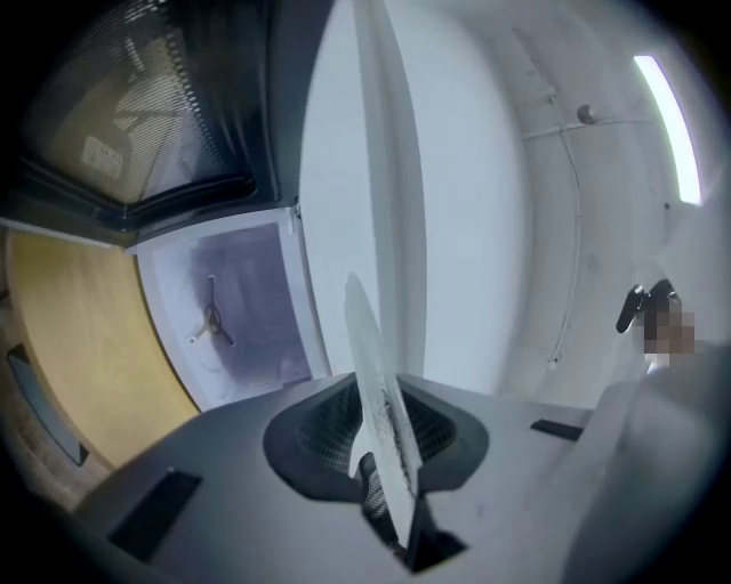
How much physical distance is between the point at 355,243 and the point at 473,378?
4.597ft

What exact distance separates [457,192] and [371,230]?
0.468 metres

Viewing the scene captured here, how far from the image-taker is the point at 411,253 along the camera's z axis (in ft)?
2.527

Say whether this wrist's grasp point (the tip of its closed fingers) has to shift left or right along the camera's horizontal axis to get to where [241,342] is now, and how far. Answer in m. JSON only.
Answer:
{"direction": "left", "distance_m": 0.320}

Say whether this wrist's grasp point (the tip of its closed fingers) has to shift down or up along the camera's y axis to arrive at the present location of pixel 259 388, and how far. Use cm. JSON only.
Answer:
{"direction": "down", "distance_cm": 13.3}

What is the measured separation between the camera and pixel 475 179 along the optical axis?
0.767m

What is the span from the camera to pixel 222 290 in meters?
0.321

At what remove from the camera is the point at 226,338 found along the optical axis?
30.6 centimetres

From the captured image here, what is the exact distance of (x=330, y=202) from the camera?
2.076 feet

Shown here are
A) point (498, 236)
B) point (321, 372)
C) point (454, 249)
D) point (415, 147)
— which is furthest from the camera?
point (498, 236)

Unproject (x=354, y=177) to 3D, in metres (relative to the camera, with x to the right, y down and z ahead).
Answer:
(-0.057, -0.478, 0.650)

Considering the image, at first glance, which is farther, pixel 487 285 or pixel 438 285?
pixel 487 285

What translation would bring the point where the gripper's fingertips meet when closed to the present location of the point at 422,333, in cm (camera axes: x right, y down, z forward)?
(25.5, 15.8, 69.7)

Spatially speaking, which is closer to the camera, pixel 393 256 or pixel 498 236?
pixel 393 256

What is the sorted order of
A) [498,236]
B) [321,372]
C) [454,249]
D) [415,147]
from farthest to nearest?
[498,236], [454,249], [415,147], [321,372]

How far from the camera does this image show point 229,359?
290mm

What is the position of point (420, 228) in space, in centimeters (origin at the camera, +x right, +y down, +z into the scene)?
(22.2, -26.1, 68.6)

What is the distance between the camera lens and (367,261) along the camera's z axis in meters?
0.754

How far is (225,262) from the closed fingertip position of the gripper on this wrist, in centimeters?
44.1

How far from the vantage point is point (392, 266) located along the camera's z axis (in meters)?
0.817

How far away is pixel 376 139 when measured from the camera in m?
0.646

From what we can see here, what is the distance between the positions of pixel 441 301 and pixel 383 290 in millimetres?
288

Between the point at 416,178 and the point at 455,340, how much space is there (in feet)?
2.879

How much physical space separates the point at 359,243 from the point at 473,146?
2.931 ft

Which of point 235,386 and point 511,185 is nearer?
point 235,386

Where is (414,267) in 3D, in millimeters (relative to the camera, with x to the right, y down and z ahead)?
(212, -107, 778)

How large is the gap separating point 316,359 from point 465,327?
98.5cm
